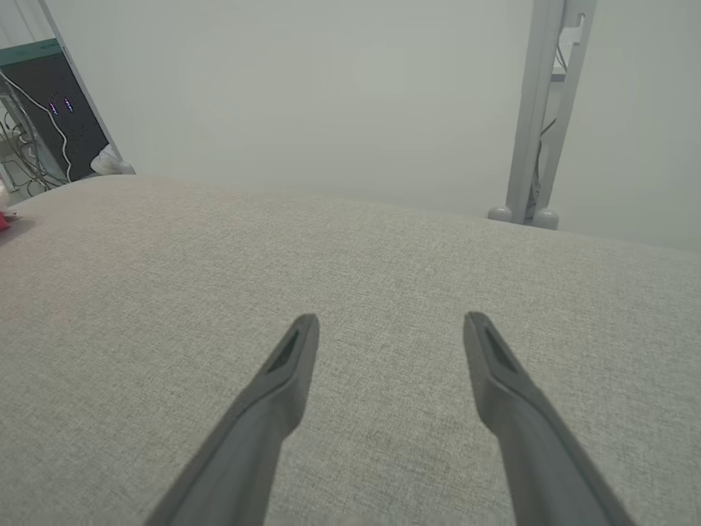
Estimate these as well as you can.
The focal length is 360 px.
Operator: How far apart are point (47, 129) and point (498, 226) in real space, point to point (m)? Answer in a sentence.
Robot: That's roughly 1.855 metres.
Operator: dist point (496, 159) to point (500, 320) (m)? Tell me briefly.
Robot: 0.418 metres or so.
Operator: Is point (500, 320) located more distant from the camera compared to point (369, 178)? Yes or no?
Robot: no
Operator: What's the distance to point (496, 159) from the camera position (m)? Tell me briefly.
Robot: 0.552 metres from the camera.
Operator: Could you estimate how far point (384, 269) is from the camera (m)? Tell me briefly.
Robot: Somewhere near 0.264 metres.
Operator: Distance between point (384, 269) and point (369, 178) please
I need it in m. Tell me briefly.
Robot: Looks like 0.445 metres.
Operator: Depth-wise, which is further back, point (47, 129) or point (626, 116)? Answer in a sentence.
Robot: Point (47, 129) is the farther one.
Operator: Estimate depth: point (498, 226). I need it in m. Tell me briefly.
Robot: Depth: 0.314 metres.
